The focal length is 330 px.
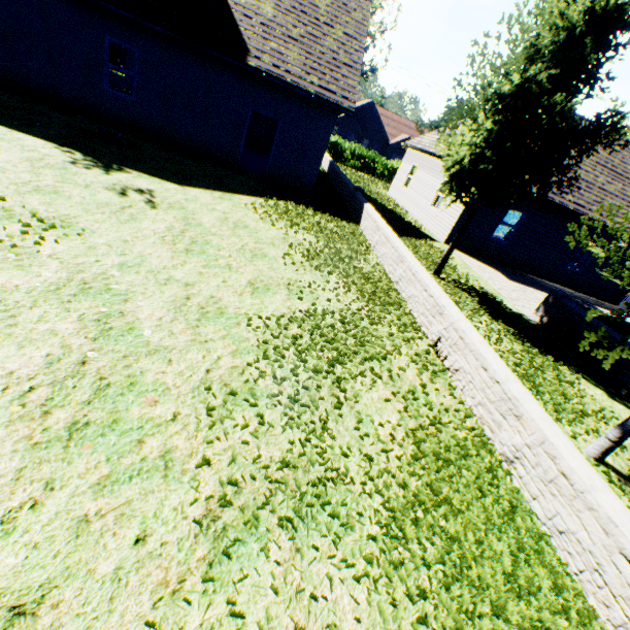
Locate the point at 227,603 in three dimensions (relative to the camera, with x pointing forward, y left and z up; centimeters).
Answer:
(222, 59, -194)

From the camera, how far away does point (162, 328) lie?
4.20 meters

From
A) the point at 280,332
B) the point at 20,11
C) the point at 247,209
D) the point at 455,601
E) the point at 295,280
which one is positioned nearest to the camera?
the point at 455,601

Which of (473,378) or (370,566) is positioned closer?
(370,566)

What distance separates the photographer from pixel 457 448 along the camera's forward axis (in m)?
4.18

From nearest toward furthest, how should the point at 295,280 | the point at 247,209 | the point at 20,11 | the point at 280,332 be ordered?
the point at 280,332
the point at 295,280
the point at 247,209
the point at 20,11

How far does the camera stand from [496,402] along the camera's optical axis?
4646 mm

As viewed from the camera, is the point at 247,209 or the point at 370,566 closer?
the point at 370,566

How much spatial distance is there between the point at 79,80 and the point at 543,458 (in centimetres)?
1654

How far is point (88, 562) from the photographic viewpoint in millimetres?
2153

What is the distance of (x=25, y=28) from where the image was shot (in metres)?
10.7

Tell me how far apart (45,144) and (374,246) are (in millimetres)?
8997

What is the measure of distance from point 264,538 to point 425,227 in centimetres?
1782

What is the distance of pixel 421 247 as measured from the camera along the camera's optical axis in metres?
12.8

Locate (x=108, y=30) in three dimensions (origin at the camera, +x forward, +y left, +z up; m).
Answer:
(10.91, 6.77, 9.36)

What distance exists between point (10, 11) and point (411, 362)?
1606cm

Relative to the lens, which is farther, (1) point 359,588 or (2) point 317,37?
(2) point 317,37

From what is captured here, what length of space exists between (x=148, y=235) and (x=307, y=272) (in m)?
3.17

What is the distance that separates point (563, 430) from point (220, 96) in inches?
557

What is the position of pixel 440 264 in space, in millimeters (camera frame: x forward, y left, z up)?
(10423, -3988, 1605)

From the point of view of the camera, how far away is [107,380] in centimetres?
331

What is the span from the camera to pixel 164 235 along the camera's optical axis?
633cm

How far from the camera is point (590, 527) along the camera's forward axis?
127 inches
